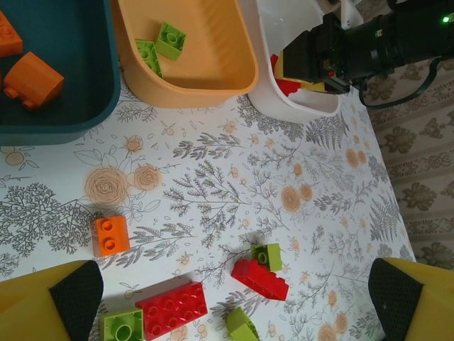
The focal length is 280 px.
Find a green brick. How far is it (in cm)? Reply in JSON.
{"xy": [267, 255], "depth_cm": 32.9}
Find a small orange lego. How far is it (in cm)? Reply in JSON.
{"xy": [32, 81], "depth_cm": 23.1}
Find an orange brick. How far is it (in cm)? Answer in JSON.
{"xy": [13, 37], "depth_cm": 23.7}
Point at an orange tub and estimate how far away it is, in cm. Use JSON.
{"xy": [215, 69], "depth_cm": 39.0}
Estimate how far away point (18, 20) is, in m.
0.259
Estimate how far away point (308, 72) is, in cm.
32.8
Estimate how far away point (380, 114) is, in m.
0.697
